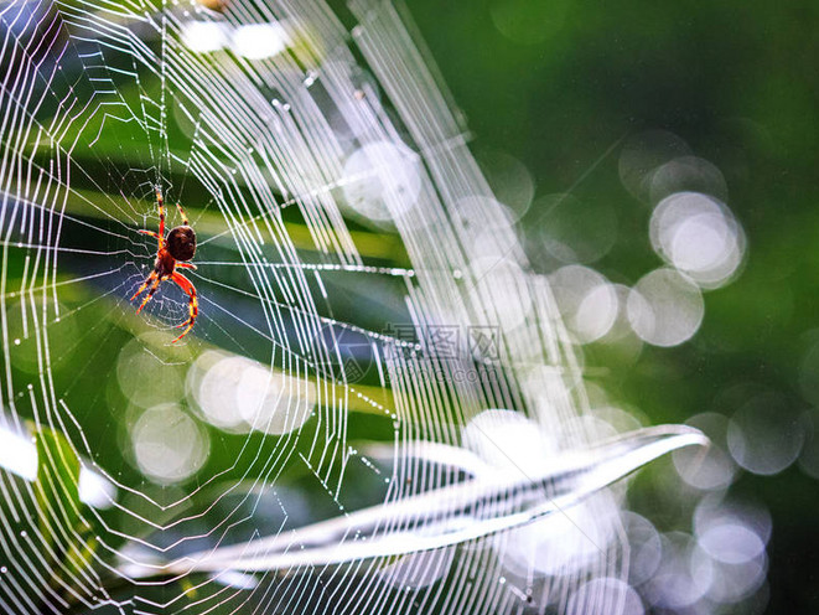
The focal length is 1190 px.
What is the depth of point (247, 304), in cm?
20.0
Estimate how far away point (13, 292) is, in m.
0.17
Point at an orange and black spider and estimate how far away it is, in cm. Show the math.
Pixel: (171, 262)
Edges: (159, 190), (177, 340)
Span in the image = √((177 − 159)² + (340 − 190)²) = 151 px
Physical span ≈ 2.8 cm
Depth = focal length × physical span ÷ span in the image = 1190 × 2.8 ÷ 151 = 22.1 cm
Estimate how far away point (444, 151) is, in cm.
21.3
